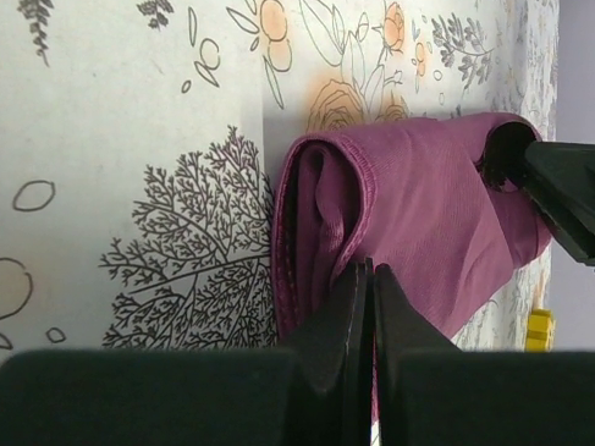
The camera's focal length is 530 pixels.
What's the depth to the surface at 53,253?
Roughly 8.6 centimetres
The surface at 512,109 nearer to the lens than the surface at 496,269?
No
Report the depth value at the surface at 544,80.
Roughly 47.0 centimetres
